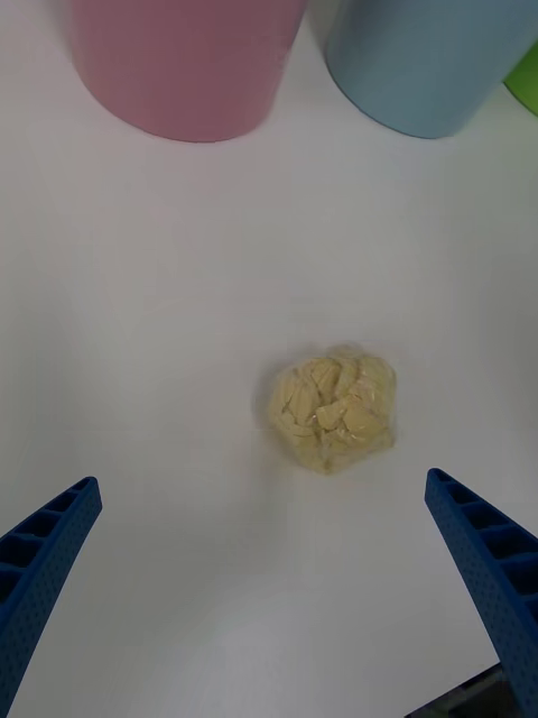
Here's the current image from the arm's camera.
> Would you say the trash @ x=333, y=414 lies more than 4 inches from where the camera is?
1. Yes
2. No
1. Yes
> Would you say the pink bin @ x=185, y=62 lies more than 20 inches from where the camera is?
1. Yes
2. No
2. No
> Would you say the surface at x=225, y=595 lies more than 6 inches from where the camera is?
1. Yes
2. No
1. Yes
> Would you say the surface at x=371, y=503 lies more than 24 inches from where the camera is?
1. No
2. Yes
1. No
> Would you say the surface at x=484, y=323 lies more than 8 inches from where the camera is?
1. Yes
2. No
1. Yes
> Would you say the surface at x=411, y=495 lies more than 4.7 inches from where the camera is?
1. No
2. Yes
2. Yes
